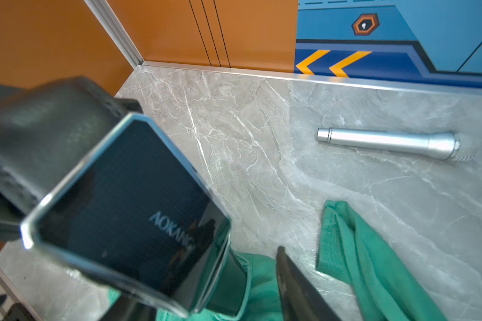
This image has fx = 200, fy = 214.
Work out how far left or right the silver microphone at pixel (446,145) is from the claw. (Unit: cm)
Estimate: 37.6 centimetres to the right.
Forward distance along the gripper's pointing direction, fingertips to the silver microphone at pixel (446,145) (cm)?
Around 23.5 centimetres forward.
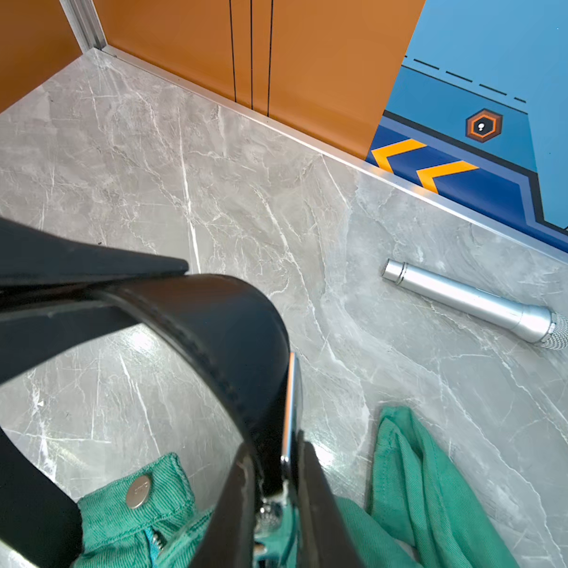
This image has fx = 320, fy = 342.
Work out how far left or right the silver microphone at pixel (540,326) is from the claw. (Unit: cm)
Estimate: 32.3 centimetres to the right.
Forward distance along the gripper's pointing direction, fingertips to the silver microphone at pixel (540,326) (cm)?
Around 26.6 centimetres forward.
